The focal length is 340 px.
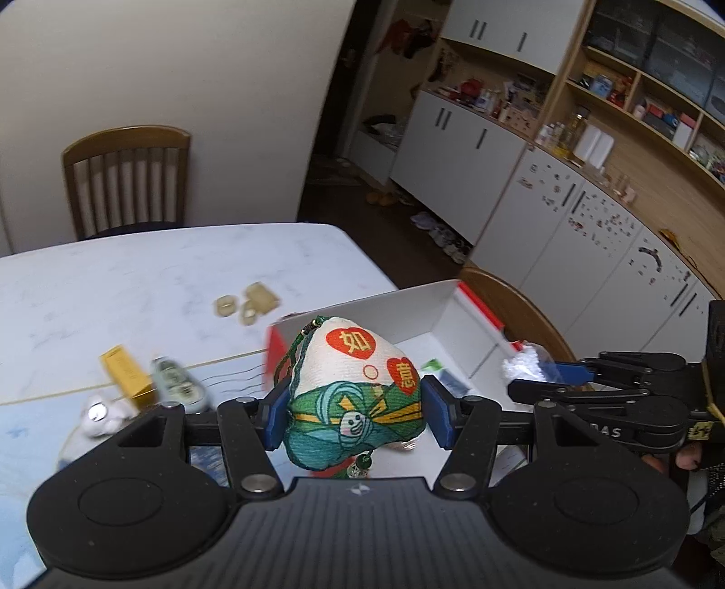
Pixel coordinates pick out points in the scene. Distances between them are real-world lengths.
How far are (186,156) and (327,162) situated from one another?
2.18m

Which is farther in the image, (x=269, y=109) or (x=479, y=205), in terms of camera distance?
(x=479, y=205)

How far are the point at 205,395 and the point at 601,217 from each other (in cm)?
187.8

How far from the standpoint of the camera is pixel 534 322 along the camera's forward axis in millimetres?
625

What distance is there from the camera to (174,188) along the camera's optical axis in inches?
40.35

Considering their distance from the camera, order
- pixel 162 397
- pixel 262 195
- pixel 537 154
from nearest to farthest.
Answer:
pixel 162 397, pixel 262 195, pixel 537 154

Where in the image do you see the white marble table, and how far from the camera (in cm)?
(136,272), 44.3 cm

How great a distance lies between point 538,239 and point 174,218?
1.84 meters

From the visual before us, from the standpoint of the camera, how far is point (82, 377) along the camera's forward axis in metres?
0.30

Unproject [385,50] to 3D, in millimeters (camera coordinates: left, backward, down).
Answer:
(-227, -2401, -2228)

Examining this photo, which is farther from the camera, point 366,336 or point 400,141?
point 400,141

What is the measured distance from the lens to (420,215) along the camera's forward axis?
2587 mm

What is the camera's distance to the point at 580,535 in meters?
0.04

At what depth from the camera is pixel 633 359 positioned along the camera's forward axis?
20.8cm

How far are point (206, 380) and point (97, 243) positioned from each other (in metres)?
0.35

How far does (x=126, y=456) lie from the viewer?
5.8 cm

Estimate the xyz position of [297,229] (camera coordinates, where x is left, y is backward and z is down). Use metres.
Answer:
(0.122, -0.646, -0.140)

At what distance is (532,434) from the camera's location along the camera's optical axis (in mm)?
87
